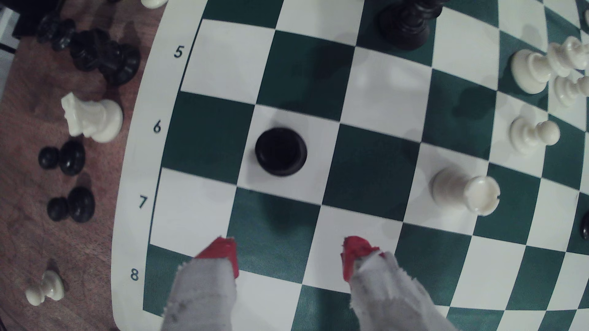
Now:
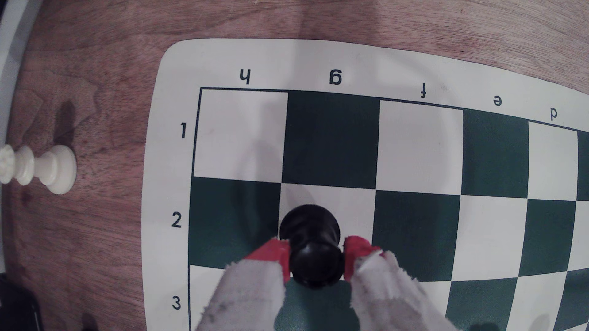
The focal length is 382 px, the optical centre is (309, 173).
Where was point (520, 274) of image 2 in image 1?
out of view
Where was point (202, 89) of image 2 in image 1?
out of view
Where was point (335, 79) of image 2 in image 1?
out of view
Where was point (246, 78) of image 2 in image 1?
out of view
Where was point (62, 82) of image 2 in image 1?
out of view
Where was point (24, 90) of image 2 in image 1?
out of view
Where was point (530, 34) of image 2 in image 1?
out of view
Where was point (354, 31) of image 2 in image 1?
out of view
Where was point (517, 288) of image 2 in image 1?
out of view
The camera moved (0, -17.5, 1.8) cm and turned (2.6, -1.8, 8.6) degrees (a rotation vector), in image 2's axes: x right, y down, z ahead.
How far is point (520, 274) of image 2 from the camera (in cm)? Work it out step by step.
Match in image 1: out of view, so can't triangulate
Depth by eye ~ 14.8 cm
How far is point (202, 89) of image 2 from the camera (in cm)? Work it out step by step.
Match in image 1: out of view, so can't triangulate
Depth by eye ~ 15.3 cm
